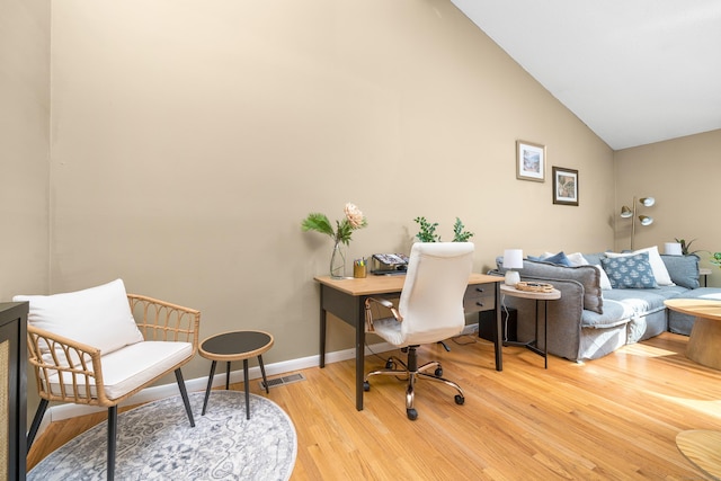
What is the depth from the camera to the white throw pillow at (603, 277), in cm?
362.1
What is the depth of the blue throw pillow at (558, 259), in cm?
317.4
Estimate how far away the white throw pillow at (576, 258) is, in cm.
366.2
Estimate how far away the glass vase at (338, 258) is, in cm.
273.0
